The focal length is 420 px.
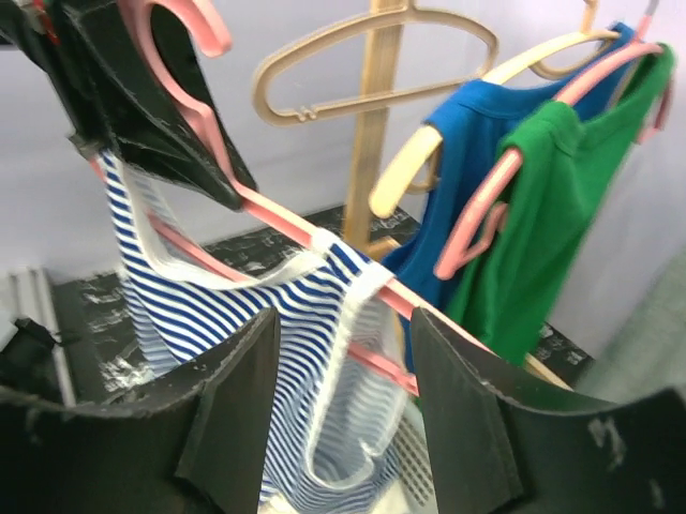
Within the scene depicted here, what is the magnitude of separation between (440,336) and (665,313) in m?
0.390

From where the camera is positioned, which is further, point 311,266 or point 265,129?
point 265,129

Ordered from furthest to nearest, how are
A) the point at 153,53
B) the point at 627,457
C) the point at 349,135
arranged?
the point at 349,135 > the point at 153,53 > the point at 627,457

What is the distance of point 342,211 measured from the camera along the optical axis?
3.281 ft

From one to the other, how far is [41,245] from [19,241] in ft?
0.106

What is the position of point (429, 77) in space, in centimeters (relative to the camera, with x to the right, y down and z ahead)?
(16.3, -36.7, 83.2)

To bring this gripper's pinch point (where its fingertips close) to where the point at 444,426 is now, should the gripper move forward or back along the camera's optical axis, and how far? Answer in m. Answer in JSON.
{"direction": "back", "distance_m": 0.049}

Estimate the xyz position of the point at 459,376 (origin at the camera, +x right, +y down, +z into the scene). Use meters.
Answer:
(0.023, 0.024, 0.086)

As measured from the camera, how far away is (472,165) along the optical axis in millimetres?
348

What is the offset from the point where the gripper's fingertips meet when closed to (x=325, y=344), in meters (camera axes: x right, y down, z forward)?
(-0.012, 0.032, 0.112)

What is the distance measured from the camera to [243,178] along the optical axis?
0.818 feet

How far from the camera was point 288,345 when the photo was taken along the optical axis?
10.86 inches

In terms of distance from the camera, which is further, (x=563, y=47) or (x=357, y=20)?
(x=357, y=20)

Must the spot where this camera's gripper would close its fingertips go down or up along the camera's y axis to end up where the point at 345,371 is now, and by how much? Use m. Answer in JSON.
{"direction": "down", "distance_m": 0.051}

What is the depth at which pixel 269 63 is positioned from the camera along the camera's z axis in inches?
16.55

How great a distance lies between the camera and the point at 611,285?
26.13 inches

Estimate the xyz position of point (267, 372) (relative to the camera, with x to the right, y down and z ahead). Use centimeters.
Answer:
(-2.4, 3.3, 12.7)

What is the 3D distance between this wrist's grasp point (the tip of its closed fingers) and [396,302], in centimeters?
7.7

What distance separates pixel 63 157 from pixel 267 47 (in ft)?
1.306

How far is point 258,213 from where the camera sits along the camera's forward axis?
0.809 ft

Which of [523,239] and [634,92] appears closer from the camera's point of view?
[523,239]

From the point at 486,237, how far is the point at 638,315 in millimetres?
273

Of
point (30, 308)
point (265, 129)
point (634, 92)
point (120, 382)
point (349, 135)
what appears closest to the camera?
point (634, 92)

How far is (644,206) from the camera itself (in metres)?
0.584

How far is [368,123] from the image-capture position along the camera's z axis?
23.43 inches

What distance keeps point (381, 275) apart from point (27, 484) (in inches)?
7.25

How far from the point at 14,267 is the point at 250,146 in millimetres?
482
